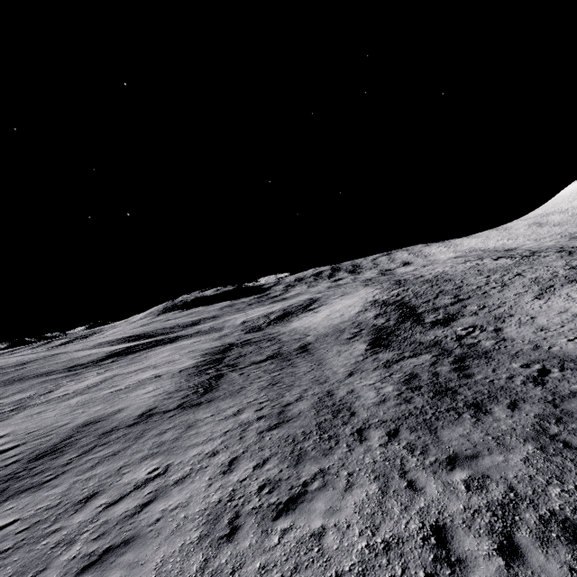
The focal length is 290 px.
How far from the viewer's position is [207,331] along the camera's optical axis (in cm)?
4631

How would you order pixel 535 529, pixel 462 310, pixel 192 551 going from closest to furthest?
pixel 535 529, pixel 192 551, pixel 462 310

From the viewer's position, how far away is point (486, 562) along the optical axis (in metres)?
4.66

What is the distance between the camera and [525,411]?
29.4ft

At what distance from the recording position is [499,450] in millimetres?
7312

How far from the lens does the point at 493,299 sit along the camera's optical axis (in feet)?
84.4

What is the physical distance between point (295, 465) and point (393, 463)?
2.65 meters

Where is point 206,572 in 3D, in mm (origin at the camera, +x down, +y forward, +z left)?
(5292, 5367, 1535)

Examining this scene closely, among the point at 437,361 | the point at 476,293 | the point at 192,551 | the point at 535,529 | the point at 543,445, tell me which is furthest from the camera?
the point at 476,293

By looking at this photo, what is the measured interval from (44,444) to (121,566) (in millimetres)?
10751

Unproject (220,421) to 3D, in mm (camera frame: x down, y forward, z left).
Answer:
(5571, 12086, 2852)

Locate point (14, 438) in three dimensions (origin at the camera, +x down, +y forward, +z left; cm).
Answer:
(769, 1478, 1402)

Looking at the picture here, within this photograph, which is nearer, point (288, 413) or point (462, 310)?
point (288, 413)

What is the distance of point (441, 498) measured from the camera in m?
6.09

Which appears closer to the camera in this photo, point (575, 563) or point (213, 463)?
point (575, 563)

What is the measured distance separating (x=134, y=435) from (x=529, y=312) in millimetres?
25601

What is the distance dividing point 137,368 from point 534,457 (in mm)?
27801

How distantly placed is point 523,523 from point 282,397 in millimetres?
9588

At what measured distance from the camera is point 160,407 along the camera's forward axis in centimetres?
1504

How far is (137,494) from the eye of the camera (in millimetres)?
8148

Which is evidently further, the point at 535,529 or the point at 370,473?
the point at 370,473

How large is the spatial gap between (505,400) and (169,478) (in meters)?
11.2

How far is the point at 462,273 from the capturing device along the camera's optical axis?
42250mm
